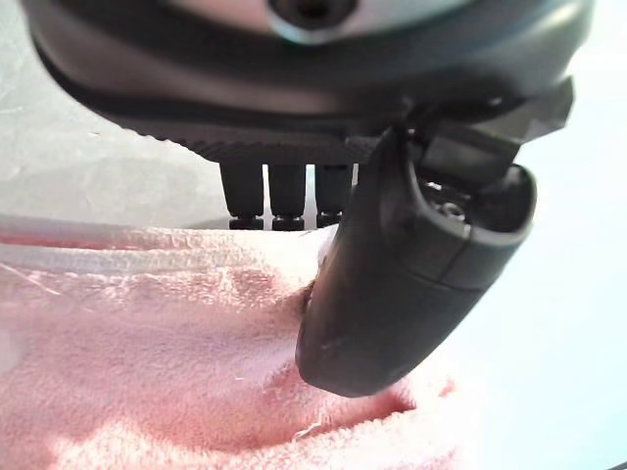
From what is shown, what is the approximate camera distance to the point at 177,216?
0.571ft

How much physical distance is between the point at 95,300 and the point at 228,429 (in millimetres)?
65

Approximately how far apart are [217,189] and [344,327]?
5.44 inches

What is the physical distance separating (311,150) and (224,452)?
0.101 metres

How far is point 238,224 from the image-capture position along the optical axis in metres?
0.123

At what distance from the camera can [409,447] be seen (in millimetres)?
100

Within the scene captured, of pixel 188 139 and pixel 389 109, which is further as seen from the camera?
pixel 188 139

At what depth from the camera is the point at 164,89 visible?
2.32 inches

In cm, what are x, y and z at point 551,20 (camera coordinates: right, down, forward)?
(3.1, -3.0, 3.8)

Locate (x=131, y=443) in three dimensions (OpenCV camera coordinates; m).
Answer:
(-0.062, 0.067, 0.101)

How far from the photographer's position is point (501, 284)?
22.6cm

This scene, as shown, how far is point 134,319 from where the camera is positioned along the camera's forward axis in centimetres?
10.4

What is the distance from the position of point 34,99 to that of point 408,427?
0.240 metres

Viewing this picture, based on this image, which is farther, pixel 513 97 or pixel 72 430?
pixel 72 430

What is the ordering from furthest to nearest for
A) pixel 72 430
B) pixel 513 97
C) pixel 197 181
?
pixel 197 181, pixel 72 430, pixel 513 97

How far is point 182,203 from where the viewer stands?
0.176 m

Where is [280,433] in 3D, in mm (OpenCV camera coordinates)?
(-11, 64, 101)

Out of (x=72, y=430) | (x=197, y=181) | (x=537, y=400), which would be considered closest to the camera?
(x=72, y=430)

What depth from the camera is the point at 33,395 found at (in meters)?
0.100

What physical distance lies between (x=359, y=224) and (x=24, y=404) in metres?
0.127

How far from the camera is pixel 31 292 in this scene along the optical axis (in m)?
0.102

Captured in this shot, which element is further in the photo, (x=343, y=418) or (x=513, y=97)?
(x=343, y=418)

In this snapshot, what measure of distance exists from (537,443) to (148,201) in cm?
31.5
